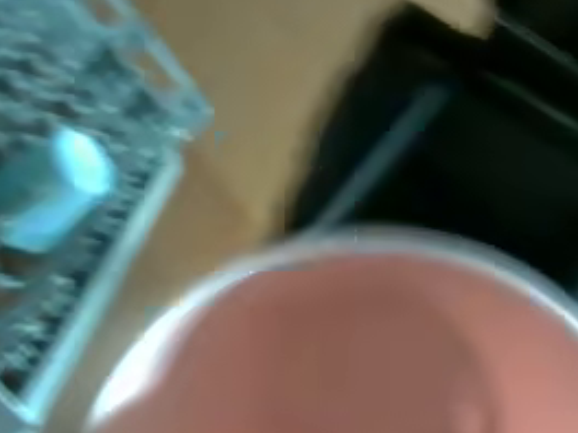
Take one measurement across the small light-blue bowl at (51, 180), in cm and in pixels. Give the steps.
True size ≈ 6.8 cm
Edge pixels: (19, 153), (73, 225)
Apparent size = √((73 − 19)² + (225 − 153)²) = 90 px
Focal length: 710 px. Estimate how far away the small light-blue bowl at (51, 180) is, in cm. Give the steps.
Depth = focal length × true size / apparent size = 710 × 6.8 / 90 = 53.6 cm
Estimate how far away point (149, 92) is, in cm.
79.2
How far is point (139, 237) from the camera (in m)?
0.71
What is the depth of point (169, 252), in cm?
79.3
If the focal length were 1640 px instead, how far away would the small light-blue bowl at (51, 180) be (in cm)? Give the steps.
Depth = focal length × true size / apparent size = 1640 × 6.8 / 90 = 123.9 cm
